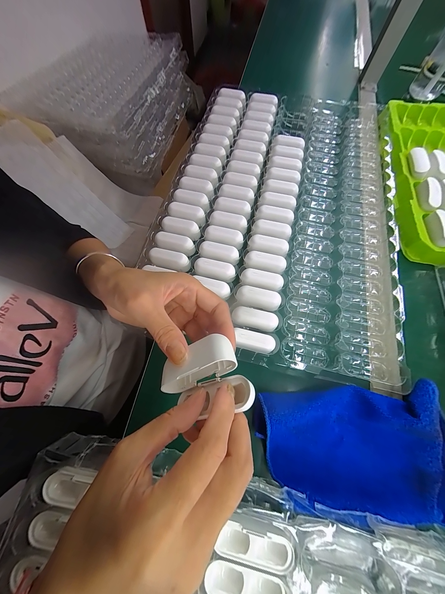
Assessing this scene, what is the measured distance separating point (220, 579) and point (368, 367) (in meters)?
0.264

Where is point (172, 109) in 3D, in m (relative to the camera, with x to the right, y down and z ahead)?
(-0.226, -0.844, 0.874)

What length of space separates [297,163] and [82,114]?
70.5 centimetres

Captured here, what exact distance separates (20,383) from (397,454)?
41.6 cm

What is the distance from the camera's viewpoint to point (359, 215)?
0.350 meters

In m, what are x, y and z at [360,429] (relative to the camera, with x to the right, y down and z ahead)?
(0.167, 0.161, 0.235)

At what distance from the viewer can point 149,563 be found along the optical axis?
7.7cm

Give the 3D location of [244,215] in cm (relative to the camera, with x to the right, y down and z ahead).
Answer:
(3.6, -13.8, 32.9)

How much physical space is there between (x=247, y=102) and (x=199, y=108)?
1.233 m

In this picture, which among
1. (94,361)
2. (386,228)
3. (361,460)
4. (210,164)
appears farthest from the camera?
(210,164)

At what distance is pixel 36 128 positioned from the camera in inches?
22.62

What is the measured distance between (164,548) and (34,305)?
0.226 meters

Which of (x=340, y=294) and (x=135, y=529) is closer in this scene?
(x=135, y=529)

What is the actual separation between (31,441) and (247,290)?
0.272 meters

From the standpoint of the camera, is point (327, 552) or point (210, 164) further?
point (210, 164)

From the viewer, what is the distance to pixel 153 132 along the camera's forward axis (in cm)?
78.0

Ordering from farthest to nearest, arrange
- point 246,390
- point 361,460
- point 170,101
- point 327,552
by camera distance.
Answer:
point 170,101 > point 361,460 > point 327,552 > point 246,390

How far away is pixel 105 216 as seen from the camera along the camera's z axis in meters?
0.677

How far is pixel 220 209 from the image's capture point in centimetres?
33.3

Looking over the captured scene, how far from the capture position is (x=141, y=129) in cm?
72.5

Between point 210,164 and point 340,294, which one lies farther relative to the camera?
point 210,164

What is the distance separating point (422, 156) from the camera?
0.352m

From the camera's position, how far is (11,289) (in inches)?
7.05
